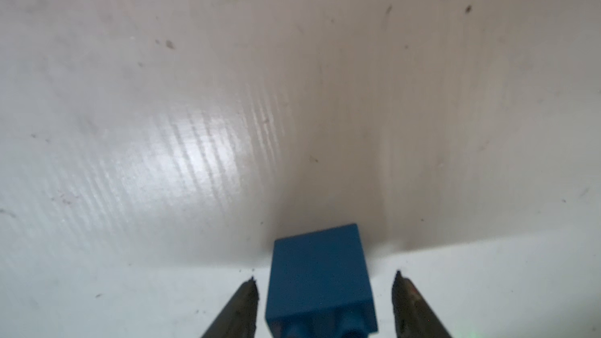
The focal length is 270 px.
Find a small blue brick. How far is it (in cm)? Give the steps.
Position in the image: (319, 291)
Edge pixels: (266, 302), (369, 281)
Apparent span = sqrt((369 - 266)**2 + (302 - 281)**2) = 105 px
Physical span ~ 3.1 cm
Depth = focal length * physical span / apparent span = 270 * 3.1 / 105 = 8.0 cm
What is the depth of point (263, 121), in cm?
8.5
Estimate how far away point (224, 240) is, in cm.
10.2
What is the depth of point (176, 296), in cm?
11.0
